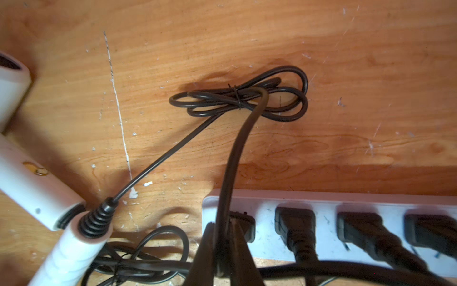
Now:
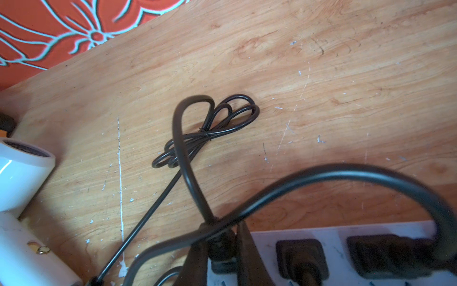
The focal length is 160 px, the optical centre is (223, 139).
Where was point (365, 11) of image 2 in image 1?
out of view
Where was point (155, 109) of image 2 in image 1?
[153, 28]
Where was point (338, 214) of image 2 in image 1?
[334, 174]
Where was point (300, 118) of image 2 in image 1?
[327, 74]
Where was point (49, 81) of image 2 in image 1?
out of view
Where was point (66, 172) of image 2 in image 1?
[51, 93]
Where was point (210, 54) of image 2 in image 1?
out of view
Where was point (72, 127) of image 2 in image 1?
[42, 33]
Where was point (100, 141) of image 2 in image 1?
[86, 60]
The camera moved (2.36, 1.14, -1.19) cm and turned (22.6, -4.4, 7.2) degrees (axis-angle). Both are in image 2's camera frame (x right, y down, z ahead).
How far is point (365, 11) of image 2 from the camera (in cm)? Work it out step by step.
Same point in image 1: out of view, so can't triangulate
Depth: about 18.4 cm
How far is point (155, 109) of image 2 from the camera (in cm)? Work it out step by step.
Same point in image 1: (153, 28)
Lens distortion: small, but non-square pixels can throw off triangulation
Depth: about 21.9 cm
